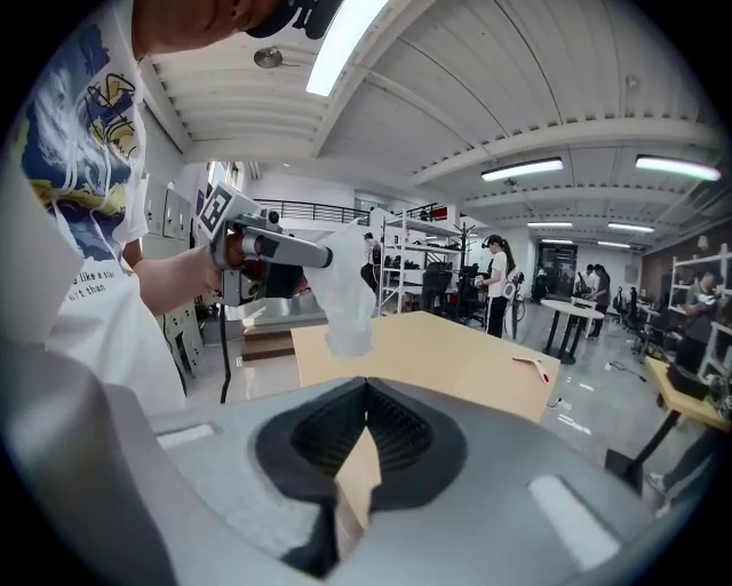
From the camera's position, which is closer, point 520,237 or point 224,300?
point 224,300

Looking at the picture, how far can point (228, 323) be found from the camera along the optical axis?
2108mm

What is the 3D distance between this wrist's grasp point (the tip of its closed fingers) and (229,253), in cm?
20.2

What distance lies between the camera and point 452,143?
1.822m

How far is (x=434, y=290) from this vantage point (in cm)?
244.4

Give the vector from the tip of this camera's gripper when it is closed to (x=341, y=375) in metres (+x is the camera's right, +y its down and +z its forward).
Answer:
(-0.089, 0.256, 0.476)

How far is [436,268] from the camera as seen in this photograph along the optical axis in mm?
2398

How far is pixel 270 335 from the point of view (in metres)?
2.102

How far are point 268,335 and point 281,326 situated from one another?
0.856ft

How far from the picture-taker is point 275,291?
0.746ft

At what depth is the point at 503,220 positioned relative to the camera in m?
4.372

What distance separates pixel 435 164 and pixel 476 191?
1496 mm

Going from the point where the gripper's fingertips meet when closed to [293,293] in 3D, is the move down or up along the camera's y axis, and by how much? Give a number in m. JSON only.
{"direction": "up", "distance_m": 0.049}

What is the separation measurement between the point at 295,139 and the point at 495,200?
13.732 ft

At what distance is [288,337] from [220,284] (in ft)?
7.424

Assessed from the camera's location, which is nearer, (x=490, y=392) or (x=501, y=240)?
(x=490, y=392)

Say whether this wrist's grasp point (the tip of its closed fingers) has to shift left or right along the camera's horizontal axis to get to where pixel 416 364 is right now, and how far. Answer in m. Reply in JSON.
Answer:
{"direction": "right", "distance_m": 0.207}

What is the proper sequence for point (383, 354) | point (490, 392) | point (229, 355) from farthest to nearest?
point (229, 355) > point (383, 354) > point (490, 392)

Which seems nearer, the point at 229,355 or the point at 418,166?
the point at 229,355

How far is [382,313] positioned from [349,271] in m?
3.156

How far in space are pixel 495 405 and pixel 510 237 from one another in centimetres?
643.8

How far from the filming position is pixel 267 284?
0.710ft

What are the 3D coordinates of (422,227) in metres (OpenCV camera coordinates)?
(1.016, -1.184, 3.012)

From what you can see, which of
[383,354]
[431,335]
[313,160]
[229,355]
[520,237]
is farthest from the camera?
[520,237]

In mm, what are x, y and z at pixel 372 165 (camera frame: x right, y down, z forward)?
(74, -2144, 2560)

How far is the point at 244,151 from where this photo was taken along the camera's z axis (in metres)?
1.658

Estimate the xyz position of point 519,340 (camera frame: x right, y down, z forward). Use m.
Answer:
(2.642, 0.865, 2.358)
